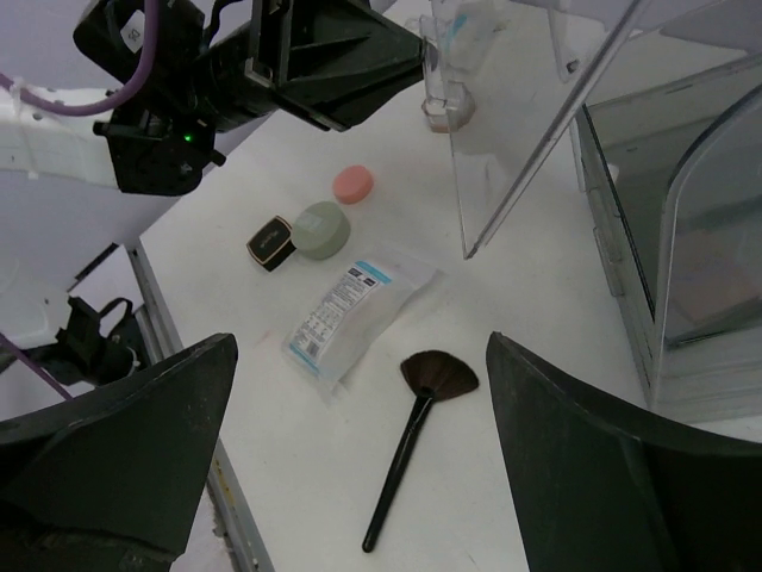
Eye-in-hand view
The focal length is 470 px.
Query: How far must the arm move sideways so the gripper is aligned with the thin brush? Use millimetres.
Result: right 59
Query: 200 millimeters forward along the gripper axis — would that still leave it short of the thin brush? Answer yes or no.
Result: No
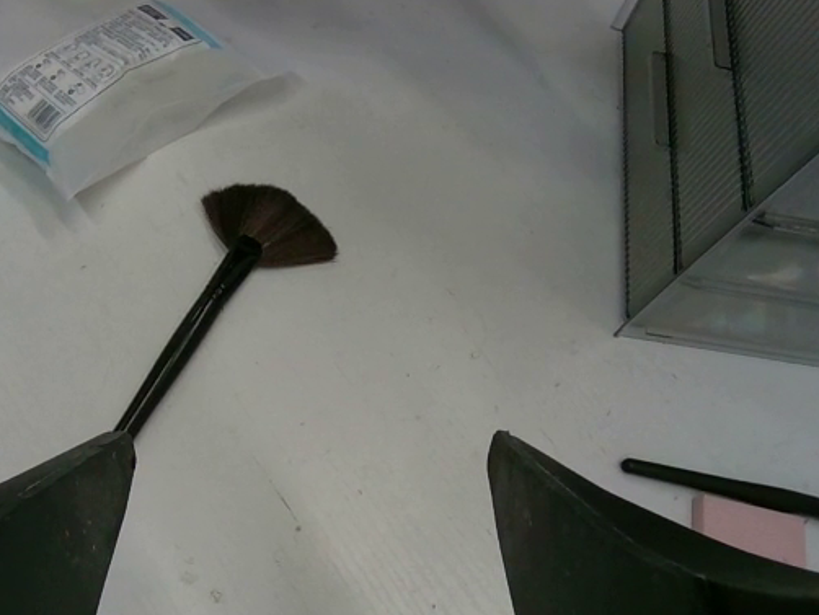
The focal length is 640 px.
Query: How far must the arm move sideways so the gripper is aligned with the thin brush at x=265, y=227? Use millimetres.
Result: left 35
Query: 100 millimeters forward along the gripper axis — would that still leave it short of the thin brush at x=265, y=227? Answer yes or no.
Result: Yes
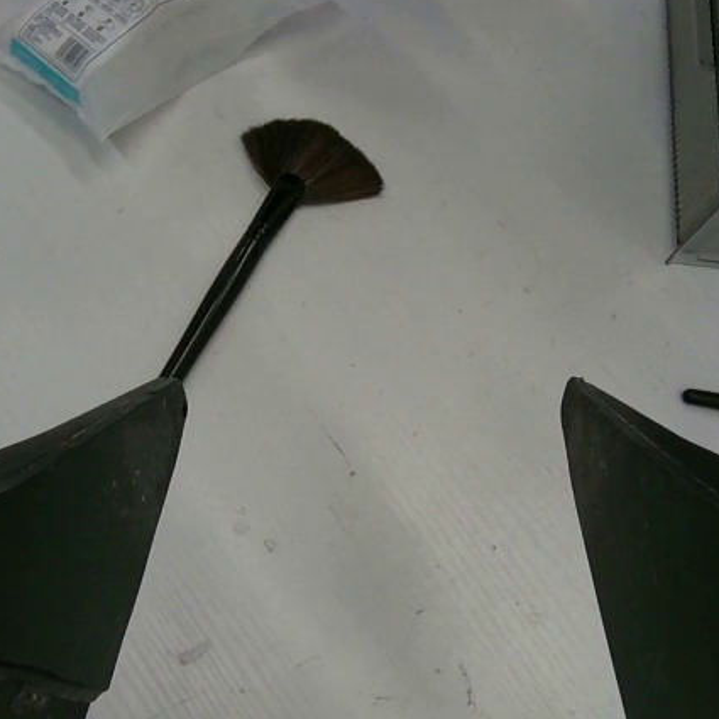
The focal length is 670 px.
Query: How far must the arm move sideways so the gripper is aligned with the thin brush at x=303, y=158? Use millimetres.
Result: left 47
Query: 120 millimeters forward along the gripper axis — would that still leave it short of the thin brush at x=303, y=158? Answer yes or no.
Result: Yes
